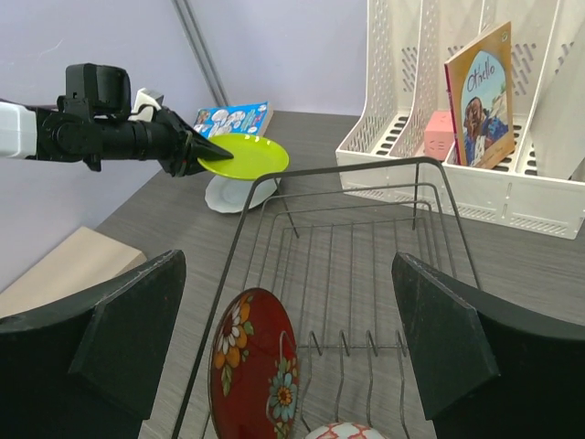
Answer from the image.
Lateral shift needed to align the end effector with the red floral plate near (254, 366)?
Options: left 34 mm | right 34 mm
left 34 mm
Compute the distance along the gripper's forward axis from the finger tips to the red floral plate.
Options: 54 mm | 27 mm
27 mm
